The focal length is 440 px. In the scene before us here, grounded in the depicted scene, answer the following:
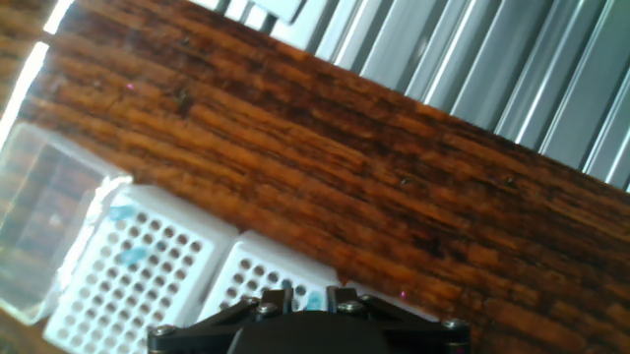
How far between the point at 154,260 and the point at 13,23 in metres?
0.235

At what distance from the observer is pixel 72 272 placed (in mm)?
311

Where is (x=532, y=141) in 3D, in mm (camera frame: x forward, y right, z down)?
(362, 174, -26)

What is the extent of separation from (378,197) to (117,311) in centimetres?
20.8

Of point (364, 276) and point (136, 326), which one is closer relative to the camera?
point (136, 326)

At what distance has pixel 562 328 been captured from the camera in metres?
0.360

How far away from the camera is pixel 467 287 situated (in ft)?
1.185

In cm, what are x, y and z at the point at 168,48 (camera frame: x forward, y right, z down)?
(36.2, -12.1, -10.1)

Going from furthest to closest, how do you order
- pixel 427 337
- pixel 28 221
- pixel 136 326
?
pixel 28 221 → pixel 136 326 → pixel 427 337

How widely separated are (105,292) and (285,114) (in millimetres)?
185

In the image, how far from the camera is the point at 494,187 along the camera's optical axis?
1.185ft

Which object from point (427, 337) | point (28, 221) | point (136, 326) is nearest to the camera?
point (427, 337)

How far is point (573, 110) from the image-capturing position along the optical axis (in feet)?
1.188

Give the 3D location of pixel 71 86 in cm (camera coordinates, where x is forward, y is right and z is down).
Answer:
(36.3, -20.1, -7.1)

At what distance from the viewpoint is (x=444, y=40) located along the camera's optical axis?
36.3 cm

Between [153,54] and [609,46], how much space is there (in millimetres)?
371

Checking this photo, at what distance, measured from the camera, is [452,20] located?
36.3 centimetres

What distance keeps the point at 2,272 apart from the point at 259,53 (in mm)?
273

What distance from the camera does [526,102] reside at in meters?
0.363

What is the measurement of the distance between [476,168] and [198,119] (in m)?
0.230

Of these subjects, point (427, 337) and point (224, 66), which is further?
point (224, 66)

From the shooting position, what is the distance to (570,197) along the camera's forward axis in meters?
0.361

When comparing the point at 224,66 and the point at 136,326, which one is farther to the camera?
the point at 224,66
